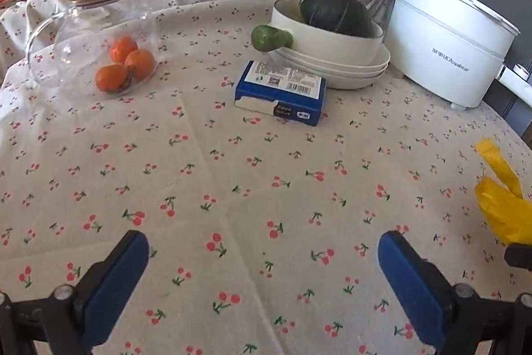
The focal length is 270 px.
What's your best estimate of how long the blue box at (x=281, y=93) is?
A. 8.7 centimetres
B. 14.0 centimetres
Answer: A.
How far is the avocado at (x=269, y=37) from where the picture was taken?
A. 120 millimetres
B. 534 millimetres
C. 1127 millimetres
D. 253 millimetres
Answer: D.
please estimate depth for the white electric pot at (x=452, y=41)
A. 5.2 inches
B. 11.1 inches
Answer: B.
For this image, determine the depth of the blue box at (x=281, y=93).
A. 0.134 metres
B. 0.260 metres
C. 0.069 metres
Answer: B.
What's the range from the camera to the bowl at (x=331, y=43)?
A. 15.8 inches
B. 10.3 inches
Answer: B.
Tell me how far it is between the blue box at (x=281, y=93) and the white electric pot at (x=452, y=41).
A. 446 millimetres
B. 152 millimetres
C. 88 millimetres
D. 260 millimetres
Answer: D.
